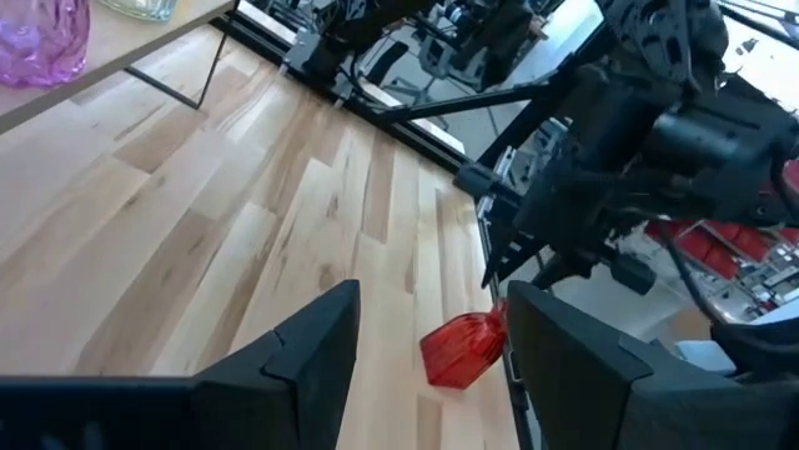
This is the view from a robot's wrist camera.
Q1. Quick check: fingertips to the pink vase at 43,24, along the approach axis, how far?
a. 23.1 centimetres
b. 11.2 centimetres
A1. b

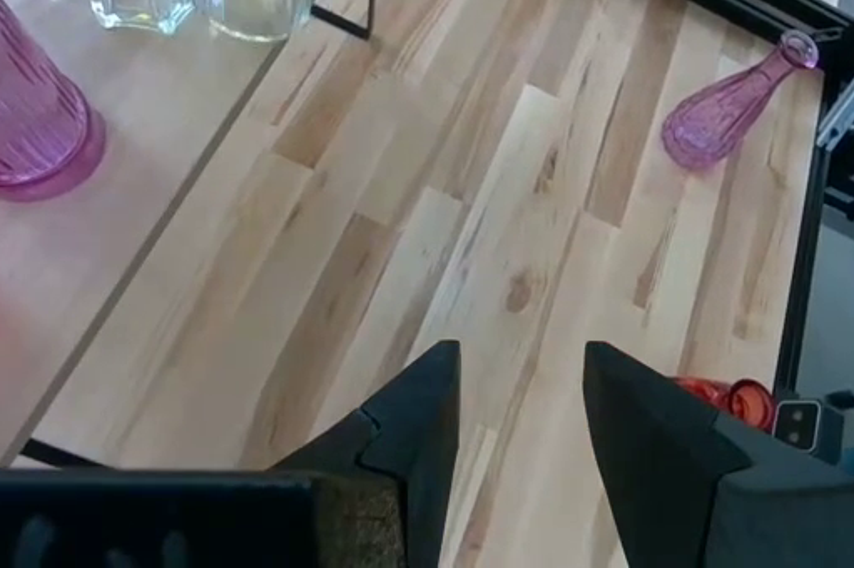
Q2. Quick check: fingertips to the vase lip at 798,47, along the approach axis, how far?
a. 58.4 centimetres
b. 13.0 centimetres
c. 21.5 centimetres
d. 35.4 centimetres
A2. d

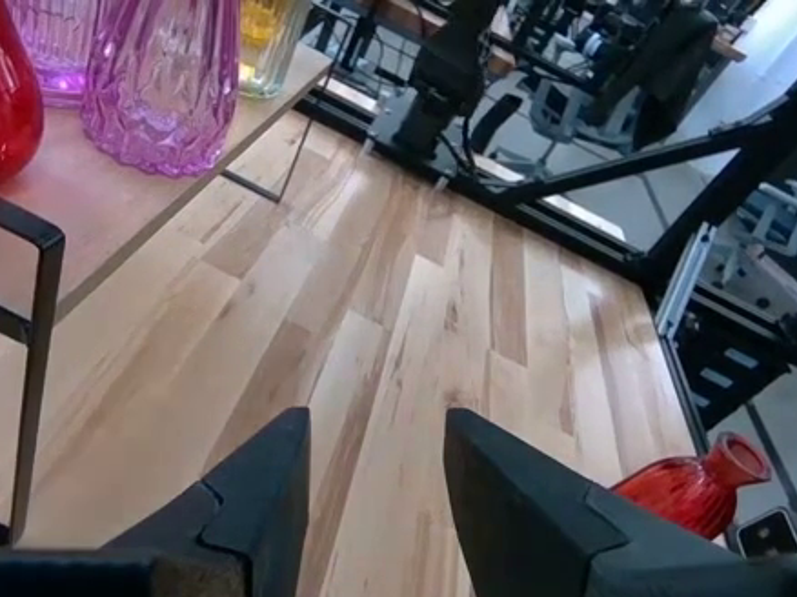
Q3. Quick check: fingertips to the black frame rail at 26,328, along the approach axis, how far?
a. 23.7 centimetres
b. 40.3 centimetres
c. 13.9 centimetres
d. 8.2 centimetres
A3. d

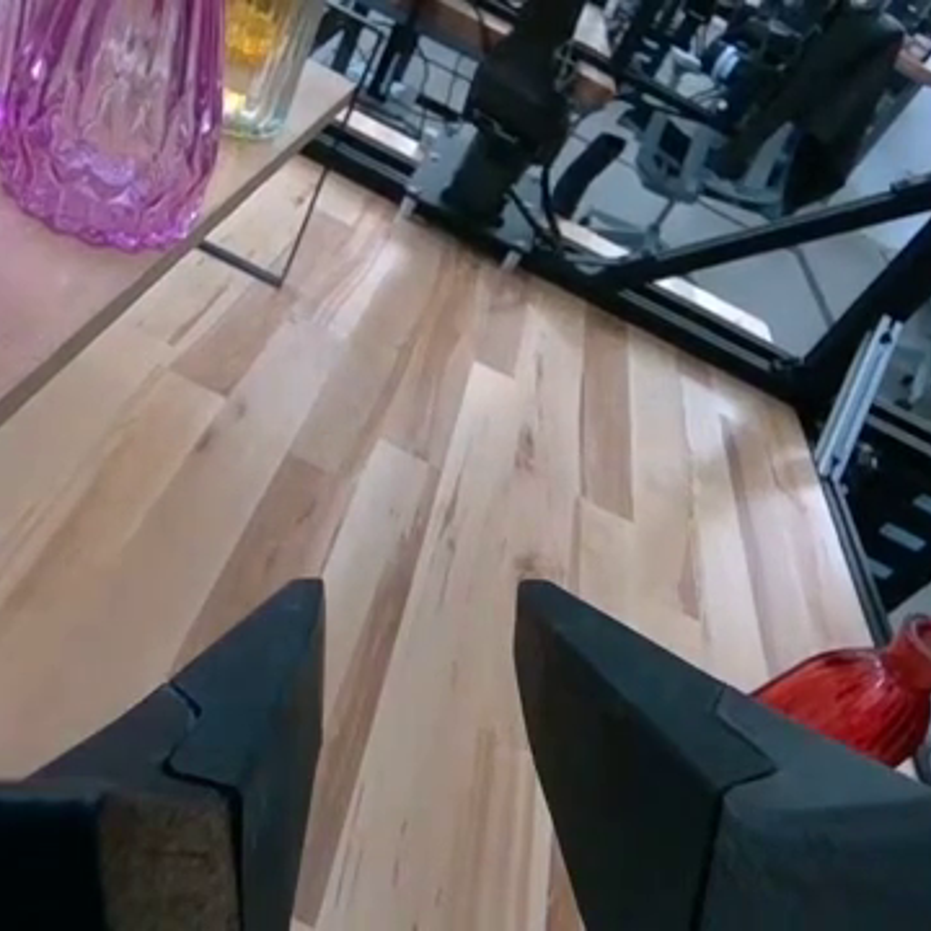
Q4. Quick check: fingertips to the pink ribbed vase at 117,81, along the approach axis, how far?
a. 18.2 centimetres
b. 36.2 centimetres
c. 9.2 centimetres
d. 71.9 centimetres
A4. a

